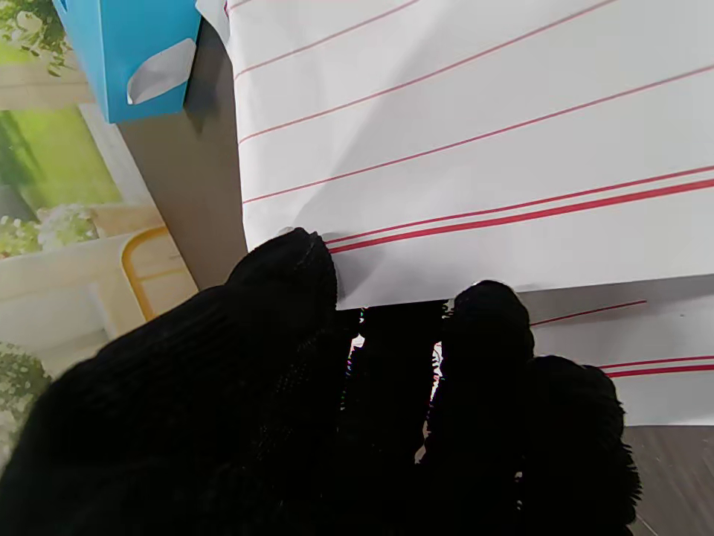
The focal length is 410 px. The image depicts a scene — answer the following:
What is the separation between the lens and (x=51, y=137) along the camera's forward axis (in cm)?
50.1

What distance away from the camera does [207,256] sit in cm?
41.9

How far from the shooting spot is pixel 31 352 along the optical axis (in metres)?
0.395

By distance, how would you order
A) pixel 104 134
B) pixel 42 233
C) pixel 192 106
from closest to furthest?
1. pixel 192 106
2. pixel 42 233
3. pixel 104 134

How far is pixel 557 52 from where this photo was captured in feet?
0.322

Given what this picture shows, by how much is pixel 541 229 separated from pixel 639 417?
2.33 inches

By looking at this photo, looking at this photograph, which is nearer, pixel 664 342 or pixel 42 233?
pixel 664 342

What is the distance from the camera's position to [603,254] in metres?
0.105

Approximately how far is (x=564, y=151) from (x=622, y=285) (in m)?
0.037

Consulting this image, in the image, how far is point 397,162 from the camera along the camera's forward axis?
14.9 centimetres

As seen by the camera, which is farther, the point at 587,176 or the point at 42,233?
the point at 42,233

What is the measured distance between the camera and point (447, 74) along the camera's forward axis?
12.3 centimetres

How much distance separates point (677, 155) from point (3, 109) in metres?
0.661

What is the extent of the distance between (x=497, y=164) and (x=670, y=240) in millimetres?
47

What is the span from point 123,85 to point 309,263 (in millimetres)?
243

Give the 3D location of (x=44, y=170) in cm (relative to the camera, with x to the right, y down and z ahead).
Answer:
(-37.4, -11.6, 48.0)

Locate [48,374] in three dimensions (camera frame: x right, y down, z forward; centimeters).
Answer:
(-30.8, 10.6, 39.2)

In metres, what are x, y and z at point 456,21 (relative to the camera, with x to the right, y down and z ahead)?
(0.027, -0.067, 0.114)

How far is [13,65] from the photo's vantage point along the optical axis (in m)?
0.517

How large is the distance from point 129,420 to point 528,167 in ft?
0.358

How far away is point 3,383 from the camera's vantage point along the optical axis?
0.373m

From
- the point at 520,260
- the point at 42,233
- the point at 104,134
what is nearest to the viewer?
the point at 520,260

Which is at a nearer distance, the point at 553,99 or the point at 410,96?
the point at 553,99
